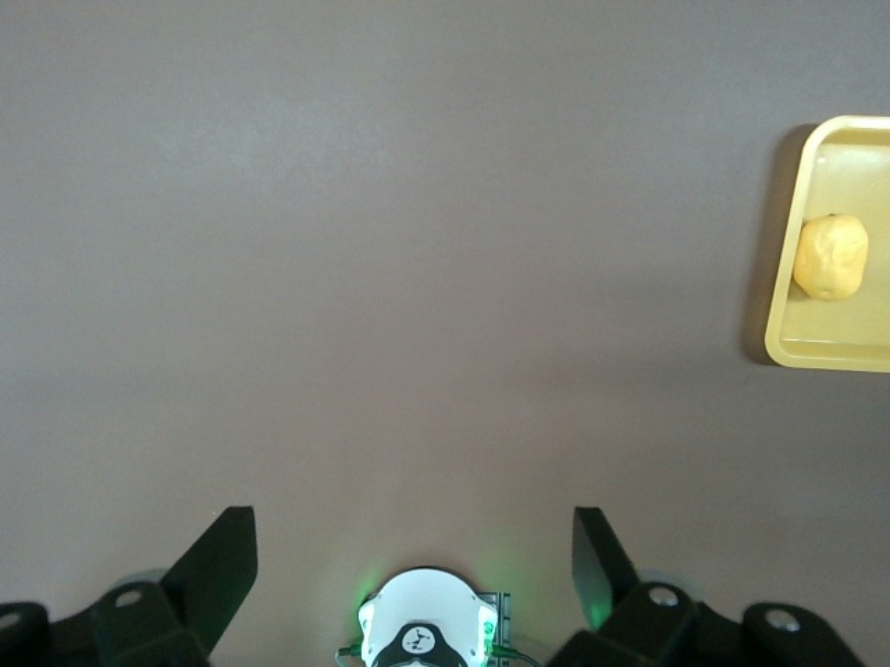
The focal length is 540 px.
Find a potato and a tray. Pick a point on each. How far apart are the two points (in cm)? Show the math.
Potato: pixel (832, 246), depth ≈ 54.6 cm
Tray: pixel (844, 160), depth ≈ 56.3 cm
Difference across the image ≈ 9.7 cm
Depth difference = 56.3 - 54.6 = 1.7 cm
Distance = √(difference across the image² + depth difference²) = √(9.7² + 1.7²) = 9.8 cm
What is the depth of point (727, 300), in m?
0.60
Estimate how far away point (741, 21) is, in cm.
53.6
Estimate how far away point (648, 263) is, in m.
0.60
